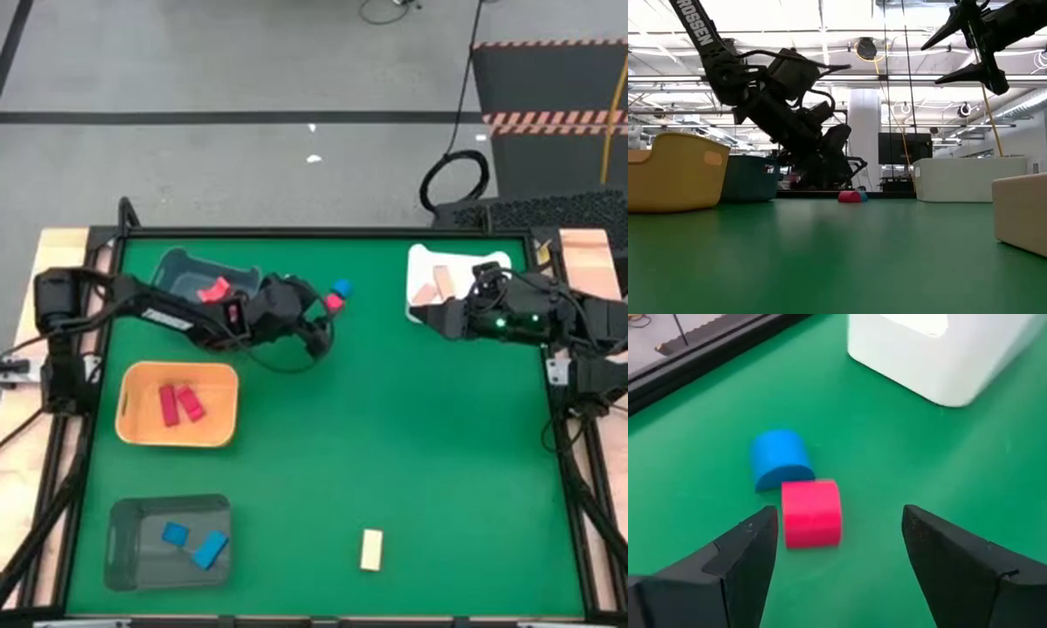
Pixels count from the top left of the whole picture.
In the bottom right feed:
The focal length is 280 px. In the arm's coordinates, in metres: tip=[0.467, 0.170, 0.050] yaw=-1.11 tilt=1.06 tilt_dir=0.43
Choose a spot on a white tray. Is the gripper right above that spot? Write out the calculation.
White tray: at (941, 349)
Spot straight below the gripper: (828, 568)
Offset right in the image: about 0.078 m
Offset up in the image: about 0.132 m
Image right, in the arm's axes = (cos(yaw), sin(yaw)) = (cos(-1.11), sin(-1.11)) = (0.445, -0.896)
Image up, in the arm's axes = (-sin(yaw), cos(yaw)) = (0.896, 0.445)
Move = offset right * image right + offset up * image up = 0.078 * (0.445, -0.896) + 0.132 * (0.896, 0.445) = (0.153, -0.011) m
Target = tip + move = (0.467, 0.170) + (0.153, -0.011) = (0.620, 0.159) m
Distance to move = sqrt(0.153^2 + (-0.011)^2) = 0.153 m
Lined up (within 0.02 m)? 0.153 >= 0.02, so no
